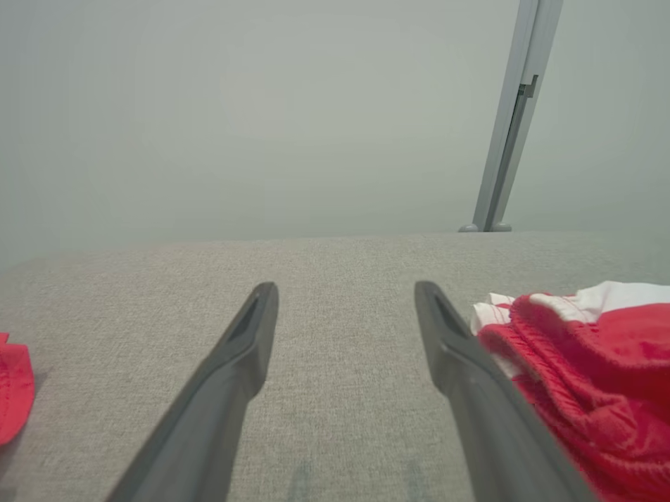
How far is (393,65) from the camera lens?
0.537 metres

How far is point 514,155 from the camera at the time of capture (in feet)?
2.045

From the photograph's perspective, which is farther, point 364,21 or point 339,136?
point 339,136

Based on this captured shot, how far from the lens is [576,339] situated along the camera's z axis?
0.494ft

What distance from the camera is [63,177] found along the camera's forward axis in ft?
1.990

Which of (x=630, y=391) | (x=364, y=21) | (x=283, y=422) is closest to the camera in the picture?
(x=630, y=391)

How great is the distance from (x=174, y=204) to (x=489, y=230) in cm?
61.4

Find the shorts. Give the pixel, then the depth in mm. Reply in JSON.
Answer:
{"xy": [643, 378], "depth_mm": 126}

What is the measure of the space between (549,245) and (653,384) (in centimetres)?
24.1

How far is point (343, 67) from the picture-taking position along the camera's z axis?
53.8 cm

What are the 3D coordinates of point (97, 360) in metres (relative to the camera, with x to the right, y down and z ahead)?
(-0.148, 0.068, 0.216)

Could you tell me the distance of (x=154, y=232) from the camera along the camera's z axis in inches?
26.13

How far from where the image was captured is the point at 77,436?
0.170 m

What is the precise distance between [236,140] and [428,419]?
0.539 metres

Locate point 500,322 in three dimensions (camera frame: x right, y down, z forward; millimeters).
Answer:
(101, 44, 204)

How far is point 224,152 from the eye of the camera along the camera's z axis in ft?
1.957

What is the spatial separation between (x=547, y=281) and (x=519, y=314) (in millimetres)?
125

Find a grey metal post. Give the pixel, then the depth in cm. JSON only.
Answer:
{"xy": [509, 118], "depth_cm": 58.6}

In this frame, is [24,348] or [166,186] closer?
[24,348]
